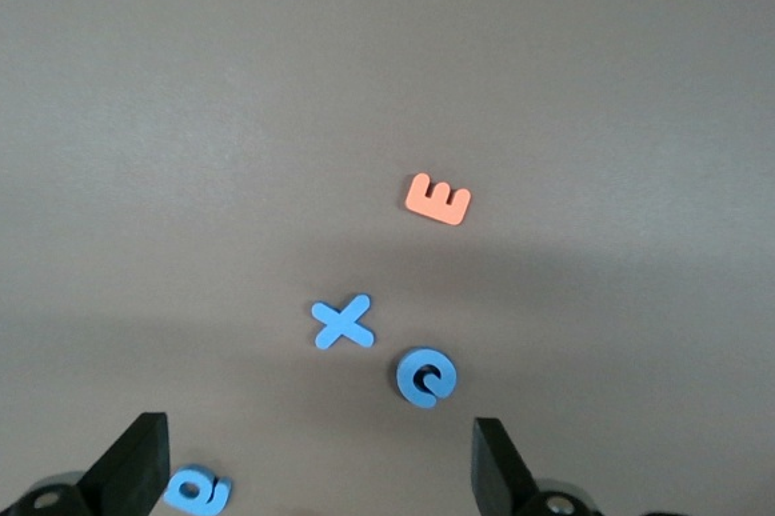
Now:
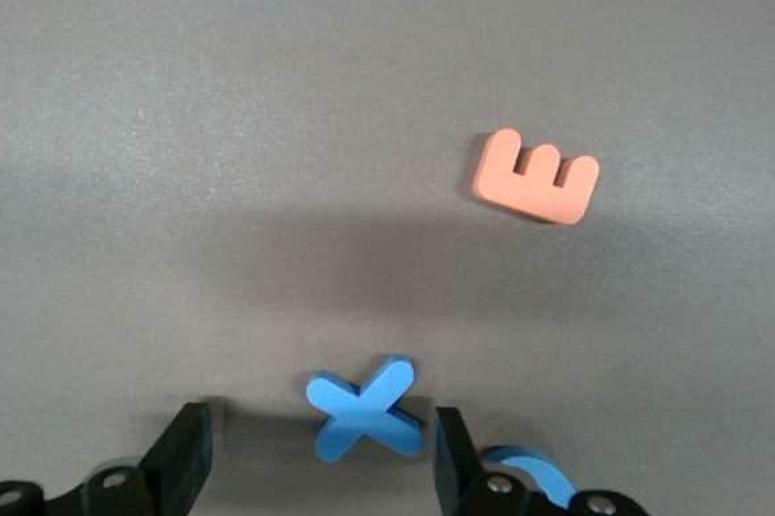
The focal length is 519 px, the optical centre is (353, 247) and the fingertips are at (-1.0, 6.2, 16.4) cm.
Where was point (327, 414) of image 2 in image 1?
[323, 323]
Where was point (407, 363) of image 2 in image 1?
[366, 296]
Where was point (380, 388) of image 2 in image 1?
[351, 309]
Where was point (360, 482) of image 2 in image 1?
[339, 361]
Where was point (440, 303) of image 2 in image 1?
[385, 265]
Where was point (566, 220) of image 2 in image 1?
[453, 222]
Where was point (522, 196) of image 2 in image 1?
[429, 209]
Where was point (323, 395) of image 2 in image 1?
[320, 312]
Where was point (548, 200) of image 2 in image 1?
[443, 211]
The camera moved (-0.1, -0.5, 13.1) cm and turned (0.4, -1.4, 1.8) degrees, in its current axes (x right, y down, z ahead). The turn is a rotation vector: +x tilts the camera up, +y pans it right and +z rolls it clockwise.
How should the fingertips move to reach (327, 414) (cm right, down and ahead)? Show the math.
Match in image 1: (323, 323)
Lens distortion: small
Corrected for the turn = (323, 323) rotated by (-0.4, 1.4, -1.8) degrees = (338, 327)
Parallax in y = 327 - 414 = -87 px
Pixels from centre = 327 - 247 = 80 px
Depth = (focal length · move down - pixels from centre · move ahead) / parallax = (519 · (-0.5) - 80 · 13.1) / (-87) = (-259.5 - 1048) / (-87) = -1307.5 / (-87) = 15.0 cm
Right of the camera = (x - centre x) · depth / focal length = (327 - 353) · 15.0 / 519 = -0.8 cm
Down from the camera = (y - centre y) · depth / focal length = (414 - 247) · 15.0 / 519 = 4.8 cm
From the fingertips = (right, down, depth) - fingertips = (-0.8, 4.8, 15.0) - (-1.0, 6.2, 16.4) = (0.2, -1.4, -1.4) cm
Between the fingers? maybe
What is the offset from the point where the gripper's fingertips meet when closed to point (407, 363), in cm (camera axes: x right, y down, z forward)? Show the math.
Match in image 1: (366, 296)
Lens distortion: small
Corrected for the turn = (366, 296) rotated by (-0.4, 1.4, -1.8) degrees = (380, 299)
Parallax in y = 299 - 363 = -64 px
Pixels from centre = 299 - 247 = 52 px
Depth = (focal length · move down - pixels from centre · move ahead) / parallax = (519 · (-0.5) - 52 · 13.1) / (-64) = (-259.5 - 681.2) / (-64) = -940.7 / (-64) = 14.7 cm
Right of the camera = (x - centre x) · depth / focal length = (407 - 353) · 14.7 / 519 = 1.5 cm
Down from the camera = (y - centre y) · depth / focal length = (363 - 247) · 14.7 / 519 = 3.3 cm
From the fingertips = (right, down, depth) - fingertips = (1.5, 3.3, 14.7) - (-1.0, 6.2, 16.4) = (2.5, -2.9, -1.7) cm
Between the fingers? no
